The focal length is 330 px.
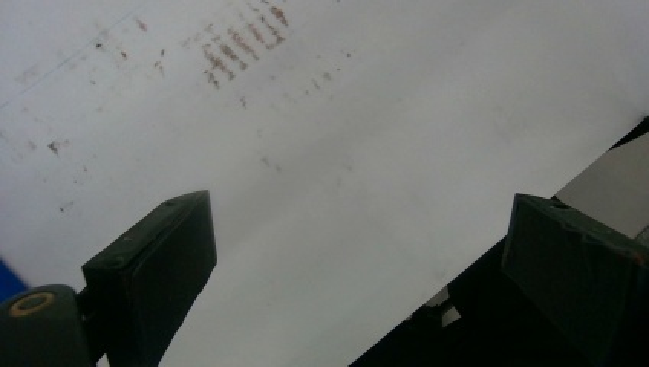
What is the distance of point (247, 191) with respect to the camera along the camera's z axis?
239 mm

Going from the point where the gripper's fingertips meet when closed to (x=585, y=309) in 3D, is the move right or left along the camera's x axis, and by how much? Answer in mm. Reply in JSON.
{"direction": "right", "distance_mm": 43}

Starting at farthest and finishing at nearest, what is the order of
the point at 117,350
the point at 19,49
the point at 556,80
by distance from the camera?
the point at 556,80
the point at 19,49
the point at 117,350

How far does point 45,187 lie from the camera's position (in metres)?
0.22

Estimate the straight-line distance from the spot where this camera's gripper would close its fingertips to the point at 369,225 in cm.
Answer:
14.3

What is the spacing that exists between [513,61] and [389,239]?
0.555 feet

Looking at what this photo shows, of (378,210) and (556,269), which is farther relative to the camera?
(378,210)

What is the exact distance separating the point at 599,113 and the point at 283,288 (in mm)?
289

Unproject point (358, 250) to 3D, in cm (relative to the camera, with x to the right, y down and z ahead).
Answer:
(2.7, 5.1, 25.1)

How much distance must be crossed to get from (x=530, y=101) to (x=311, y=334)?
249 mm

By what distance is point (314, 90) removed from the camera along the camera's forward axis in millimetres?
241

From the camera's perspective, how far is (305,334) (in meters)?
0.25

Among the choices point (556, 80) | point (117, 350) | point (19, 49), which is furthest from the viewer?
point (556, 80)

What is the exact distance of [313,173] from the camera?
0.24 m

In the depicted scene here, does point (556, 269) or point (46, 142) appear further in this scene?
point (46, 142)

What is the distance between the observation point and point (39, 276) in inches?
8.93

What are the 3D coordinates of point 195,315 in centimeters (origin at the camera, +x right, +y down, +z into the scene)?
(-9.3, 9.6, 24.0)

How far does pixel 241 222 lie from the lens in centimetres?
24.0

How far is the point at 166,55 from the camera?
22.8cm

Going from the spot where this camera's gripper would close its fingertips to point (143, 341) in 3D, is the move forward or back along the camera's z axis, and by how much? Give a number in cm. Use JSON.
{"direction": "back", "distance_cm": 4.8}

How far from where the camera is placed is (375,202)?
0.25m

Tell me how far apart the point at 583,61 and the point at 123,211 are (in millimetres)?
370

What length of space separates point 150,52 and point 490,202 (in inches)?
10.83

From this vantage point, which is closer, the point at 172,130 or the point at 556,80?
the point at 172,130

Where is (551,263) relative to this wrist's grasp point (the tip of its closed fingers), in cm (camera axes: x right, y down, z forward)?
(4.3, 1.2, -3.6)

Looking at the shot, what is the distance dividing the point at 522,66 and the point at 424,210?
13.7 centimetres

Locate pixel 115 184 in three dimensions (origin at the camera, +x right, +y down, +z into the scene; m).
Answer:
(-0.144, 0.001, 0.229)
